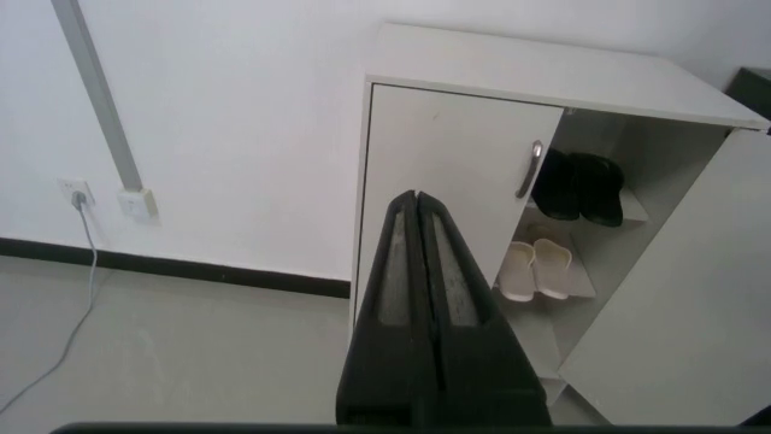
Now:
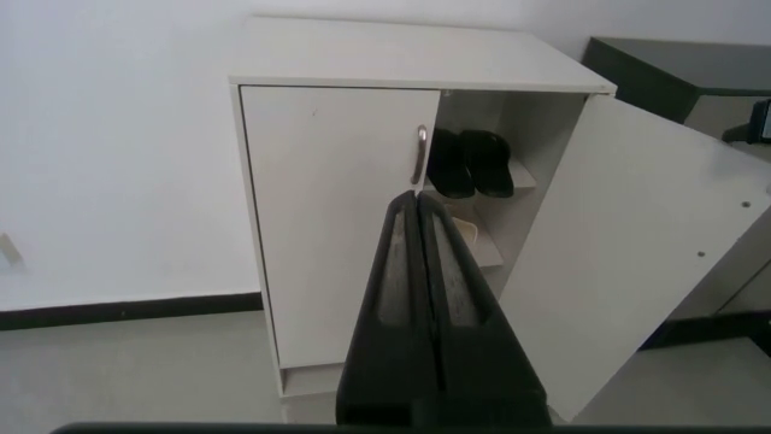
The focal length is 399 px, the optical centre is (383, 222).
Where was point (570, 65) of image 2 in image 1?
[713, 95]
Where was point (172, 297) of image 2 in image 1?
[266, 269]
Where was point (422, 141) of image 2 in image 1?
[535, 157]
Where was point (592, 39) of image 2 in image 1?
[742, 70]
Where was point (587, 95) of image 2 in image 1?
[730, 129]
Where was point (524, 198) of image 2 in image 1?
[632, 231]
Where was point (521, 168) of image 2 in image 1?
[632, 199]
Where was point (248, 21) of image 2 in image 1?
[382, 26]
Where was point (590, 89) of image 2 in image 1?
[737, 123]
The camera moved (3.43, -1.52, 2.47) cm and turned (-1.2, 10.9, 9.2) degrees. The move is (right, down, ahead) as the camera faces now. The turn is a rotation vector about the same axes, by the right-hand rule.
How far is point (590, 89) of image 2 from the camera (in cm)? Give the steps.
In image 1: (737, 123)
Lens distortion: small
Without the rotation = (737, 123) rotated by (1.2, -10.9, -9.2) degrees = (604, 84)
Shift in x = 604 - 590 = 14 px
Pixels from centre = 604 - 383 = 221 px
Depth = (focal length * move right - pixels from centre * move ahead) / shift = (399 * 3.43 - 221 * 2.47) / 14 = (1368.57 - 545.87) / 14 = 822.7 / 14 = 58.8 cm
